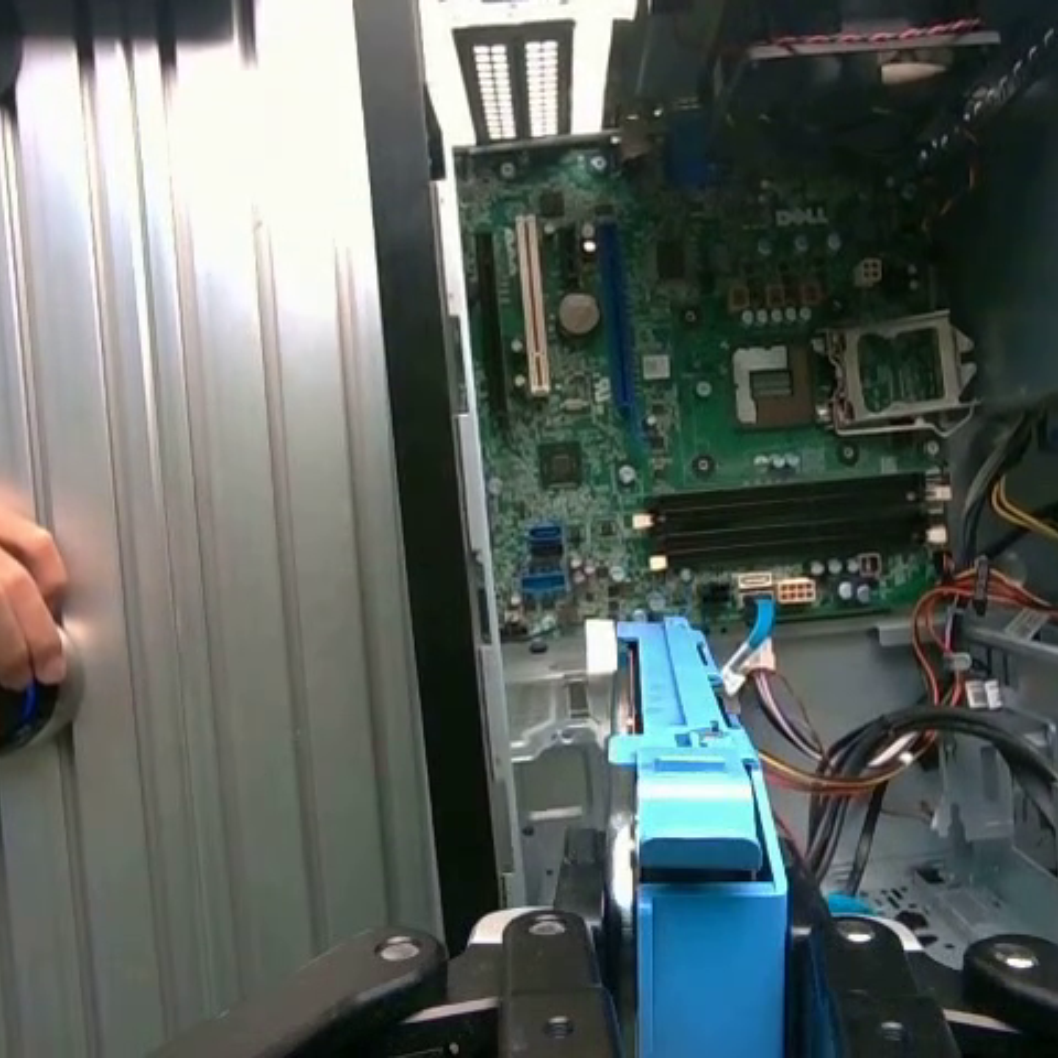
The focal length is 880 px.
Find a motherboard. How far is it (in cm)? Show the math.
Location: (721, 373)
Edge pixels: (708, 187), (739, 615)
Size in the image = sqrt((739 - 708)^2 + (615 - 187)^2) = 429 px
True size: about 21.6 cm
Distance from the camera = focal length * true size / size in the image = 880 * 21.6 / 429 = 44.3 cm
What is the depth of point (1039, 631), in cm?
44.3
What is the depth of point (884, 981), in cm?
9.8
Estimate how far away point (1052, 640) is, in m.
0.430
